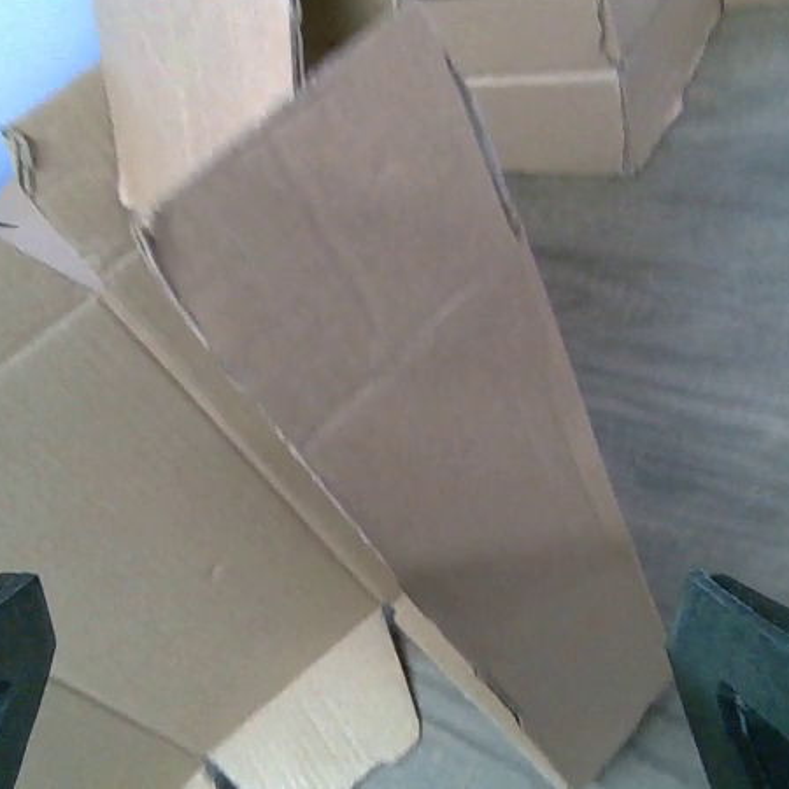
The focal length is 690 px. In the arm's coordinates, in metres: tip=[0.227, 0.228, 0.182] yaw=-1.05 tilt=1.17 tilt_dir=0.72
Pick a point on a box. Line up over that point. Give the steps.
Box: at (288, 421)
Going straight down, the gripper lands at: (560, 773)
Offset right in the image ~ -0.009 m
Offset up in the image ~ 0.029 m
Image right, in the arm's axes = (cos(yaw), sin(yaw)) = (cos(-1.05), sin(-1.05)) = (0.498, -0.867)
Image up, in the arm's axes = (-sin(yaw), cos(yaw)) = (0.867, 0.498)
Move = offset right * image right + offset up * image up = -0.009 * (0.498, -0.867) + 0.029 * (0.867, 0.498) = (0.021, 0.022) m
New position = tip + move = (0.227, 0.228) + (0.021, 0.022) = (0.248, 0.250) m
Length of the move = sqrt(0.021**2 + 0.022**2) = 0.030 m
Lined up before the move (within 0.02 m)? 0.030 >= 0.02, so no
